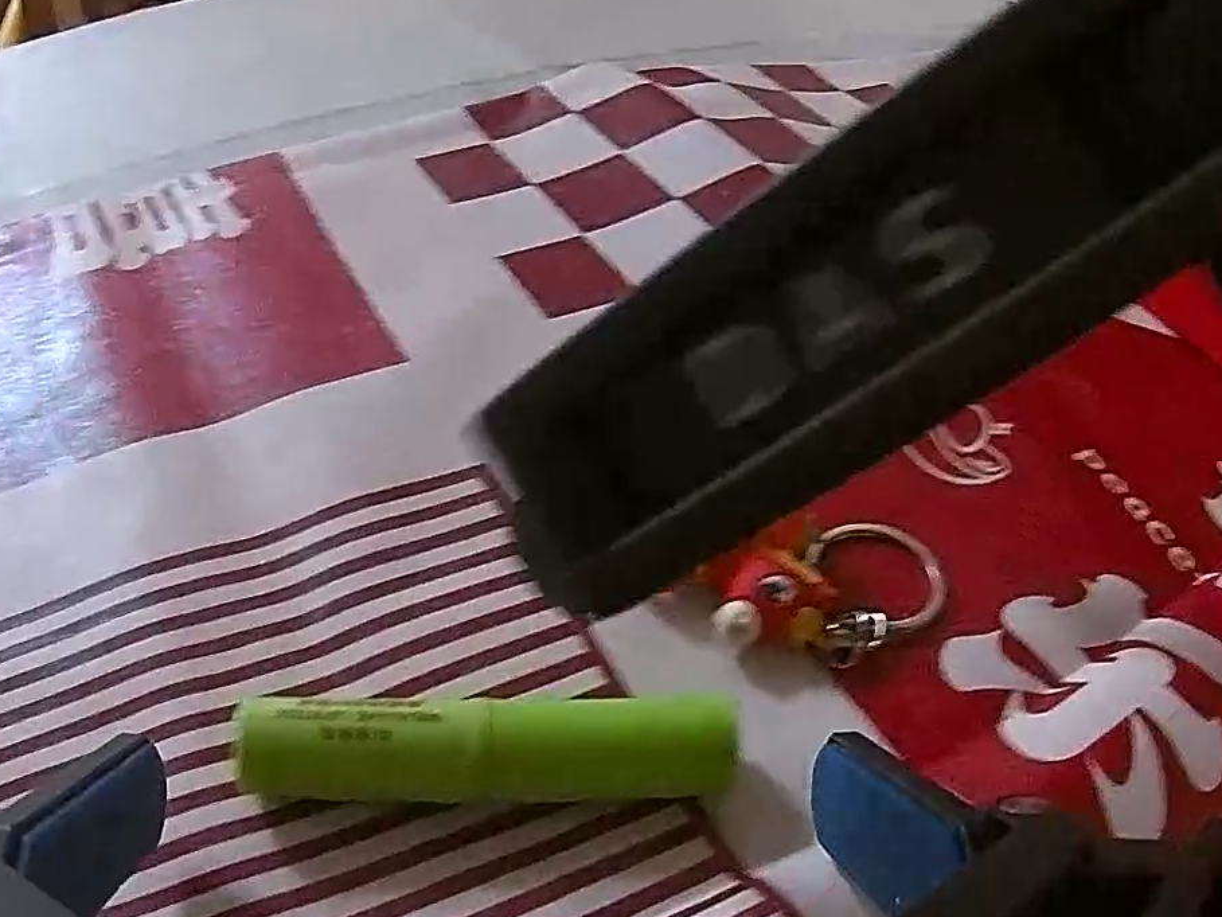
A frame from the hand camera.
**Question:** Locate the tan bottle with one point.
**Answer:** I can't tell, because I don't see any tan bottle.

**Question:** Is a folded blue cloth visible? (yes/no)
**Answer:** No

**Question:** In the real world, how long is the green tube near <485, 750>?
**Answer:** close to 8 cm

